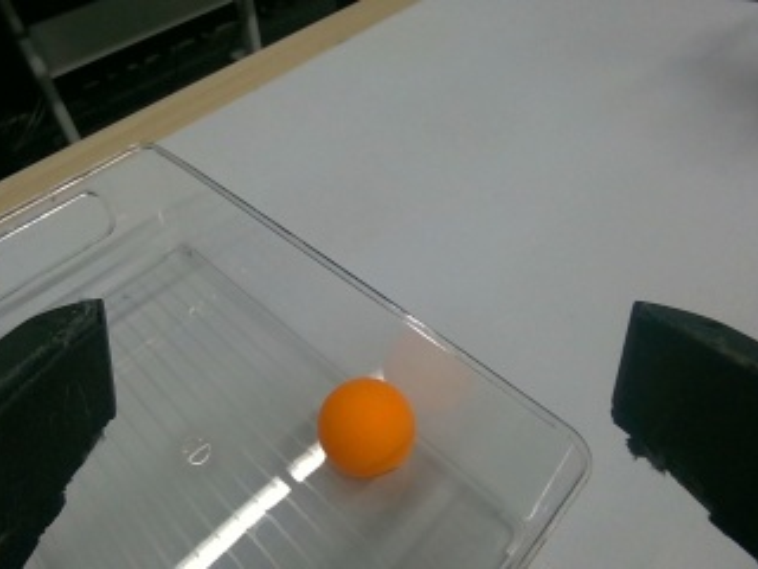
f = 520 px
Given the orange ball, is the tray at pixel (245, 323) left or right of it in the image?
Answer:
Left.
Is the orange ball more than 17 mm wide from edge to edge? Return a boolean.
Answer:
True
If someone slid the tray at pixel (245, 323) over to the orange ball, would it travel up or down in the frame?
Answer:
Down.
